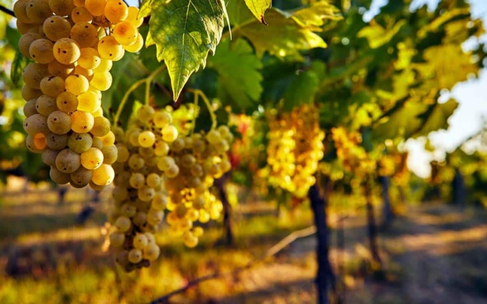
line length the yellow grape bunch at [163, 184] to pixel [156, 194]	26 mm
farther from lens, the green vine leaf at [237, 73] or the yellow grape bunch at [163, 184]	The green vine leaf
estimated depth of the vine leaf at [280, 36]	581 mm
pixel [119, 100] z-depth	611 mm
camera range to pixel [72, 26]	382 mm
